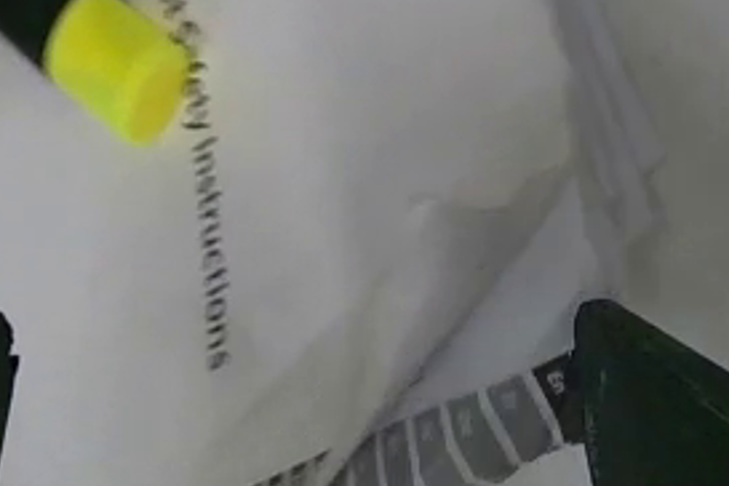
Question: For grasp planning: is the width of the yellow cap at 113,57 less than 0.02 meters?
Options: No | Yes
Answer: No

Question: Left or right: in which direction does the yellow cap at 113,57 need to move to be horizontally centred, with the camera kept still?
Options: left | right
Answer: right

